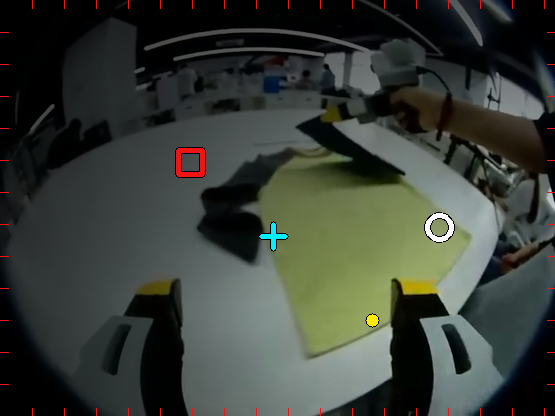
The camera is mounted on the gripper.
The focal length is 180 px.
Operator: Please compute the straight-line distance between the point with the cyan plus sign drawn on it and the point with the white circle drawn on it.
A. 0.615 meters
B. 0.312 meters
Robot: B.
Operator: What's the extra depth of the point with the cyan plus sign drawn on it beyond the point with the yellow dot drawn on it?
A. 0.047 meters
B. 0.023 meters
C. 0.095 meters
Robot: C.
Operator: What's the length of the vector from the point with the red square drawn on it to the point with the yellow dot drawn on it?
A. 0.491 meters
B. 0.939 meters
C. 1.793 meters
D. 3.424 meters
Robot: A.
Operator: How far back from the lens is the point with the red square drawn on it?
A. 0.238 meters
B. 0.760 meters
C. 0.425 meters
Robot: C.
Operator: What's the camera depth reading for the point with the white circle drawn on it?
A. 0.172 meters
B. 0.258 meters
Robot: B.
